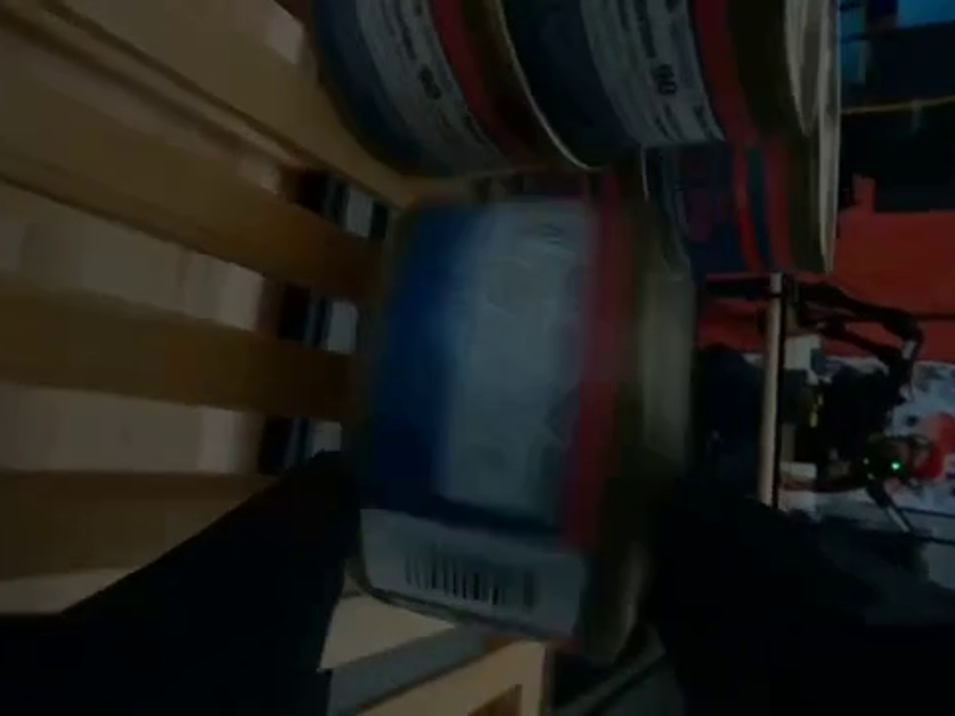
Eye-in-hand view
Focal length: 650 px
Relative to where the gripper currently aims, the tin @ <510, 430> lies 0.0 inches right and 0.7 inches up.
